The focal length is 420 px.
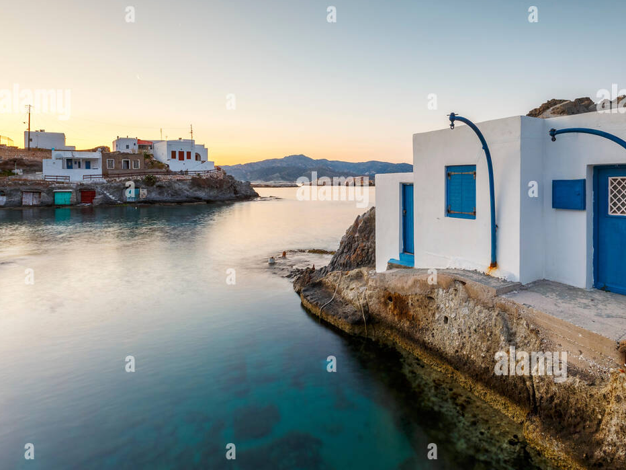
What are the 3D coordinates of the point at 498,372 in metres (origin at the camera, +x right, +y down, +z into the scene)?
(3.54, 2.60, 7.88)

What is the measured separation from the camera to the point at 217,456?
7438 mm

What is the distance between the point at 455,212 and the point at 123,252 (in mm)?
26790

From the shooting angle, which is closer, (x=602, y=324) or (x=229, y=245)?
(x=602, y=324)

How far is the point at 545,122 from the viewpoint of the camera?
8932 mm

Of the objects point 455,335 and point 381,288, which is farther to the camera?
point 381,288

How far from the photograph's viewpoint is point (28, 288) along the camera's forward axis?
796 inches

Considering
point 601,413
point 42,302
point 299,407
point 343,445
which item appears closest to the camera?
point 601,413

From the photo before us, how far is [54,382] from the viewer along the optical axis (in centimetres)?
1060

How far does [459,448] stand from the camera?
697 cm

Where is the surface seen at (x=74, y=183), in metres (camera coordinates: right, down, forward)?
(-37.23, -8.20, 67.40)

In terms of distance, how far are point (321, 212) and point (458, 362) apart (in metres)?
69.9

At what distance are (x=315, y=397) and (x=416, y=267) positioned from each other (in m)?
4.68

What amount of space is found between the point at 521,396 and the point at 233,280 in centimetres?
1703

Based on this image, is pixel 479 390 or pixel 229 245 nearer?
pixel 479 390

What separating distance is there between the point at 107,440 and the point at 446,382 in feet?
22.3

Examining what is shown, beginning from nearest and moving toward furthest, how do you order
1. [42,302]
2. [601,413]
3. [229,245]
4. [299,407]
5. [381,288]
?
[601,413] < [299,407] < [381,288] < [42,302] < [229,245]

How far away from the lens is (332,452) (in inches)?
291

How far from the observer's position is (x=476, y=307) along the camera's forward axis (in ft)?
28.2

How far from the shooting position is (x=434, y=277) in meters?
9.93

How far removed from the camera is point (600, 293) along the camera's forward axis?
316 inches

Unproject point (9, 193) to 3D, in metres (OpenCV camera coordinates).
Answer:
(-43.32, -5.95, 62.04)

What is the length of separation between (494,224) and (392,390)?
4337mm
